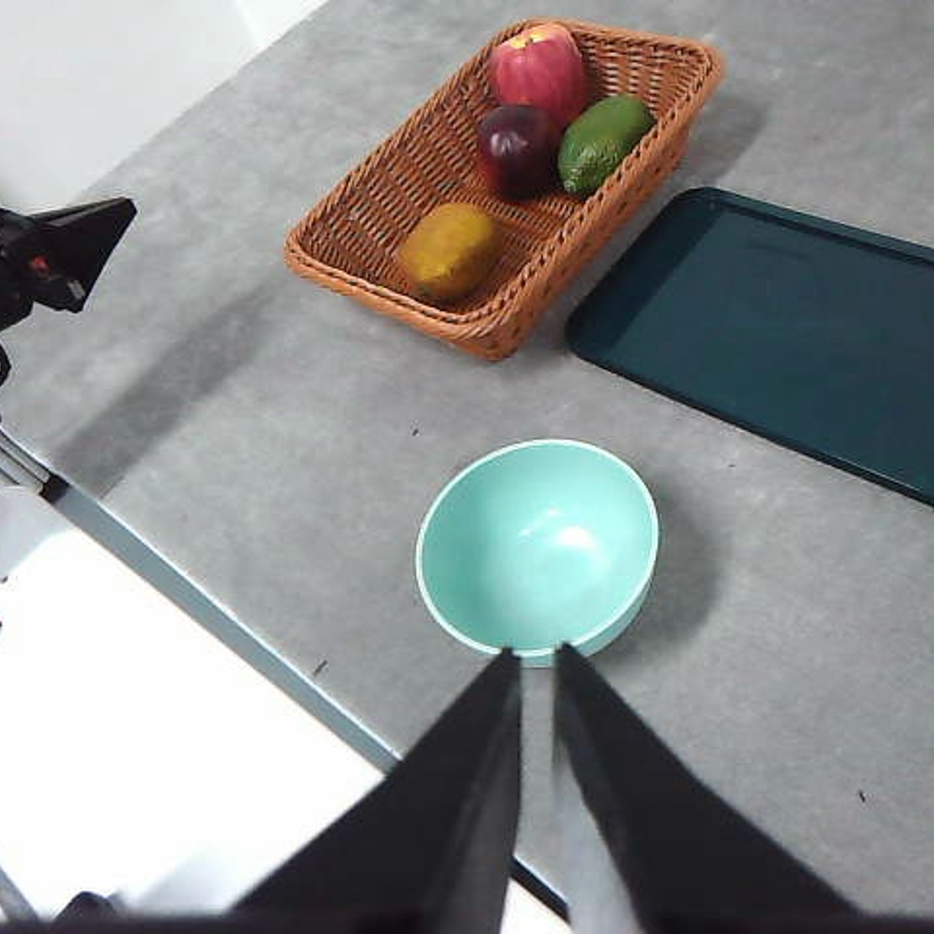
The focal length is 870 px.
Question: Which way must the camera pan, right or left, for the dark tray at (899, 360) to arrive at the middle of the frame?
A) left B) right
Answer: B

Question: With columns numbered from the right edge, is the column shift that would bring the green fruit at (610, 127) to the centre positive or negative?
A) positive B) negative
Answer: A

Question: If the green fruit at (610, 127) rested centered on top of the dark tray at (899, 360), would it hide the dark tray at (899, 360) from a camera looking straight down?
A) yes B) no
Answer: B

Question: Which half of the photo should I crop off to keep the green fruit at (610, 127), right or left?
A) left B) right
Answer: A

